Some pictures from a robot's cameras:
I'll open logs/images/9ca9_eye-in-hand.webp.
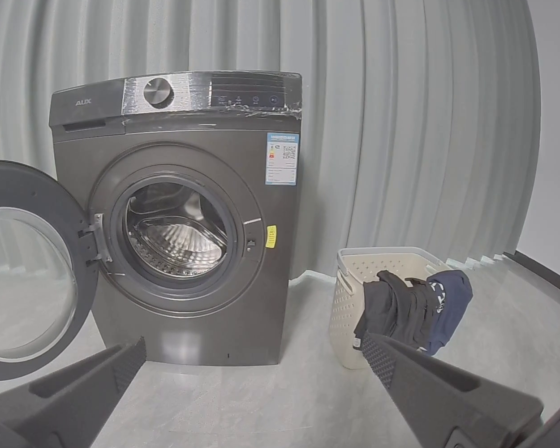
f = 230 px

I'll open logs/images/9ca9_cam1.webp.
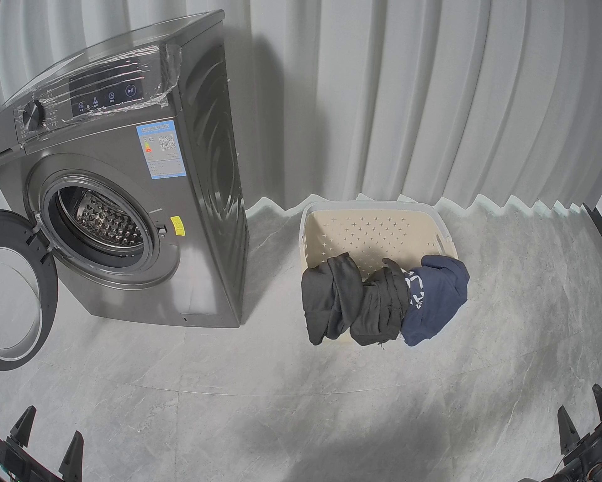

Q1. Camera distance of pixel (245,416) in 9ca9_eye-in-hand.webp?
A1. approximately 53.6 cm

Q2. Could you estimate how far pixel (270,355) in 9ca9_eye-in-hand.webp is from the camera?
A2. approximately 68.5 cm

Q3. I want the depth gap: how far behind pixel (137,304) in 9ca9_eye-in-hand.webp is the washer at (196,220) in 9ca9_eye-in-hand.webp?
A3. approximately 25.2 cm

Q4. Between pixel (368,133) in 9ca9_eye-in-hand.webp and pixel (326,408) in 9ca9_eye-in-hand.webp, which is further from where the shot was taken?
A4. pixel (368,133) in 9ca9_eye-in-hand.webp

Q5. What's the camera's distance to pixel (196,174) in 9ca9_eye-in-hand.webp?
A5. approximately 48.0 cm

